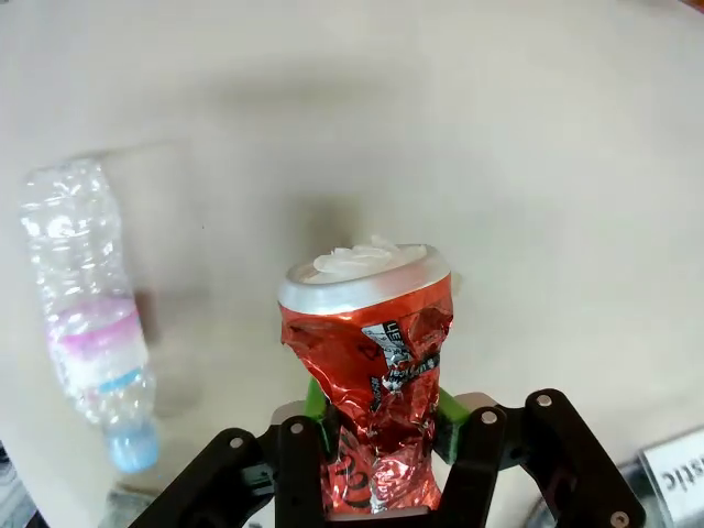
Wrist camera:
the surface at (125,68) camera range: 168 mm
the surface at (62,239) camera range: 152 mm
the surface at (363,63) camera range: 172 mm
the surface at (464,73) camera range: 174 mm
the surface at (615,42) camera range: 166 mm
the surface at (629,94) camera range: 175 mm
